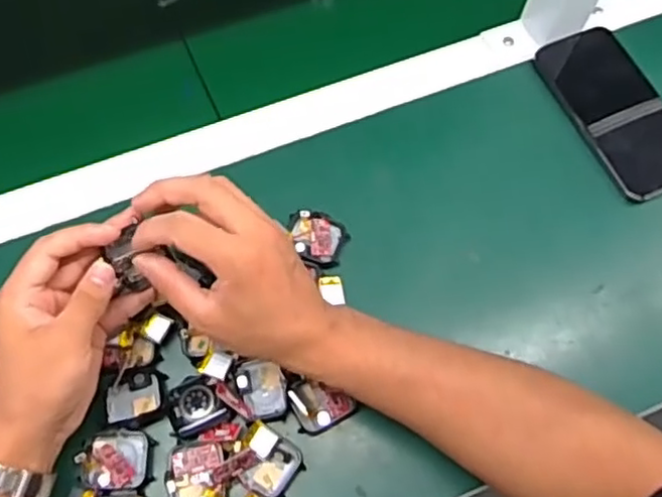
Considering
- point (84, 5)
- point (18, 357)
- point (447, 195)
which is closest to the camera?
point (18, 357)

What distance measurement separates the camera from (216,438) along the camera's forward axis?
445 mm

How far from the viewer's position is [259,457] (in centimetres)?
43.9

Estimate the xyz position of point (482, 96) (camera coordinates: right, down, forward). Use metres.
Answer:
(0.126, -0.127, 0.561)

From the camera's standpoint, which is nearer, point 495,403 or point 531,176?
point 495,403

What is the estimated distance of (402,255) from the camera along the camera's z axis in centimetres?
50.7

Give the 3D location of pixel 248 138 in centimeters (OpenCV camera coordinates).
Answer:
(-6.7, -8.9, 54.1)

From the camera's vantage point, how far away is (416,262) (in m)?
0.507

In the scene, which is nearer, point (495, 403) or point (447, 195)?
point (495, 403)

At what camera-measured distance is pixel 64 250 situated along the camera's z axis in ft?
1.296

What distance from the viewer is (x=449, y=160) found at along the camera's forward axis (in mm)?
538

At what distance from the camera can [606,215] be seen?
1.716 feet

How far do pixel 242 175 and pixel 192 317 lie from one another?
16.4cm

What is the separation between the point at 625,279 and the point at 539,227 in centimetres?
7.3

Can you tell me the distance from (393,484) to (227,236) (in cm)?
20.0

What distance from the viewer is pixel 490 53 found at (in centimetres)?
57.8

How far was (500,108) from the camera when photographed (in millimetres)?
556

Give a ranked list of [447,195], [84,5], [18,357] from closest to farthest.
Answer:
[18,357], [447,195], [84,5]

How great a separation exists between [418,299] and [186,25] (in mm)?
910

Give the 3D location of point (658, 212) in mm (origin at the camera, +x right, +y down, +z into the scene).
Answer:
(256, -28, 528)

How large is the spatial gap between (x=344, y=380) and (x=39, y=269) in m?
0.194

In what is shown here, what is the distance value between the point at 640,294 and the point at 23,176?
1.696ft

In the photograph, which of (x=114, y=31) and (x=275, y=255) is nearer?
(x=275, y=255)
